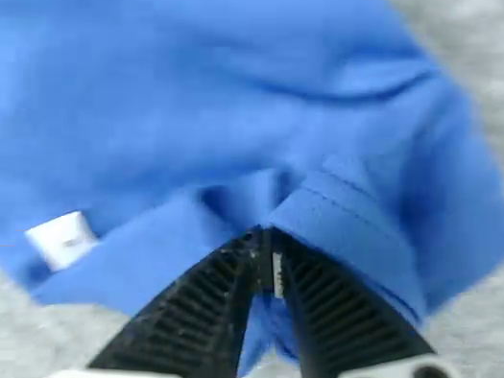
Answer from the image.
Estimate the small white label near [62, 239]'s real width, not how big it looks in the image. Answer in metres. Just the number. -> 0.020
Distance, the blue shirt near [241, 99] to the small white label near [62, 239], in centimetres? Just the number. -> 7.9
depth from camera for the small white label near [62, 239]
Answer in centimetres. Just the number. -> 15.0
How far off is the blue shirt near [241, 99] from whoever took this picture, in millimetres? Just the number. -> 137
